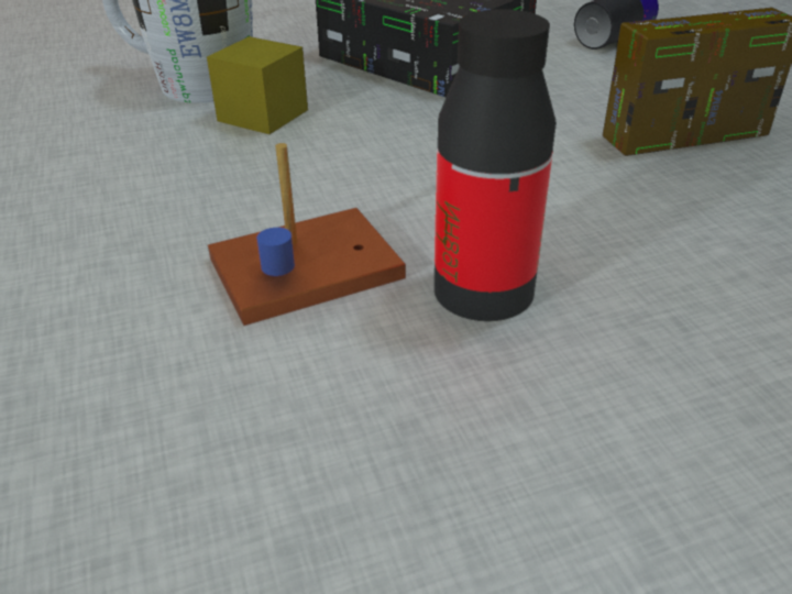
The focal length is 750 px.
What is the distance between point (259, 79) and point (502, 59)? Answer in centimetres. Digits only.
21.4
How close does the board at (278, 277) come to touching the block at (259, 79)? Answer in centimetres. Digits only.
11.0
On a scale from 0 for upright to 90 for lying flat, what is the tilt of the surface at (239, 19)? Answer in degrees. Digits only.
5
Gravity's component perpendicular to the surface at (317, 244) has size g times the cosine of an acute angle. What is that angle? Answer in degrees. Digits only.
0
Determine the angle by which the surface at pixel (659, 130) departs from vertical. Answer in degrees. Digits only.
0
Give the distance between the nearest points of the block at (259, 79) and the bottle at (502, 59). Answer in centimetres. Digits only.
16.7
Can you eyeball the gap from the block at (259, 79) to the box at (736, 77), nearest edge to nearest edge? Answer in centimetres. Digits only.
17.8
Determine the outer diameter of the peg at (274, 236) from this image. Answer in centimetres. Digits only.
1.4
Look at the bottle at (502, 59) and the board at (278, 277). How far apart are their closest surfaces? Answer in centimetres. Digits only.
1.3
